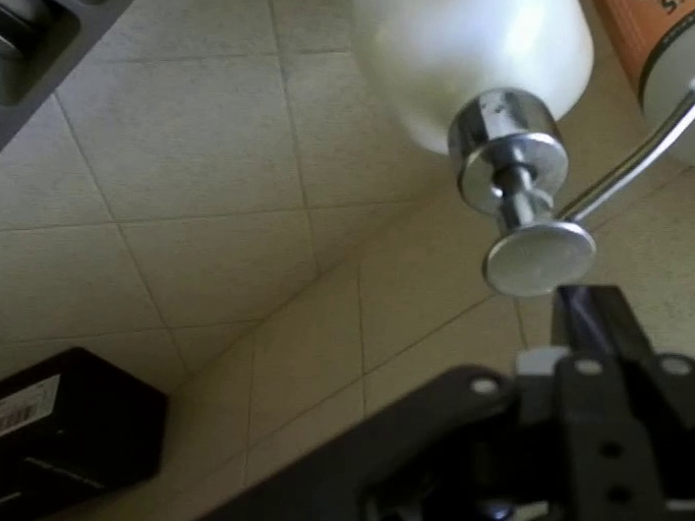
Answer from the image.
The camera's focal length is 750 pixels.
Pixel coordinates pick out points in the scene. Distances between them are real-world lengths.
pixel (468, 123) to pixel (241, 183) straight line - 0.246 m.
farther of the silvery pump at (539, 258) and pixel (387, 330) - Pixel (387, 330).
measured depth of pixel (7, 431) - 0.514 m.
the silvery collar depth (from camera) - 0.186 m.
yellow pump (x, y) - Not visible.
